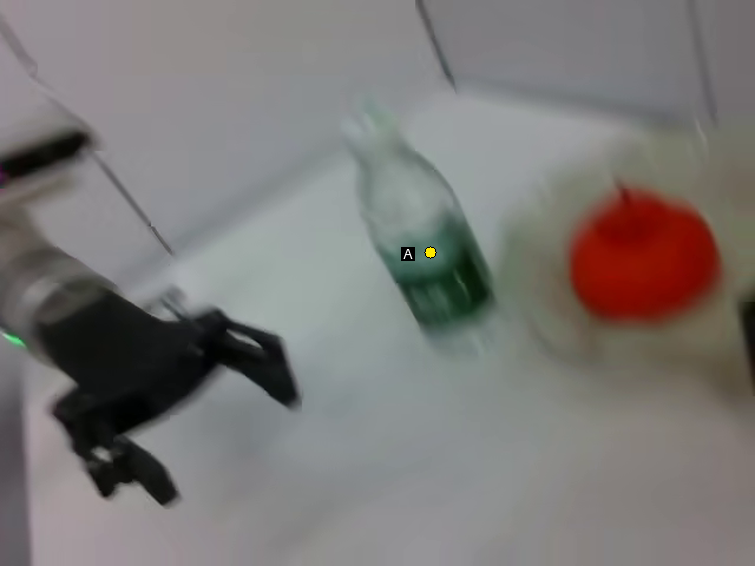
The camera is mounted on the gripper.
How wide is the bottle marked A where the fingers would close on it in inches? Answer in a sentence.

Side to side, the width of the bottle marked A is about 2.3 in.

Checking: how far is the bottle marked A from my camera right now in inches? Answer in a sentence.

The depth at the bottle marked A is 17.2 in.

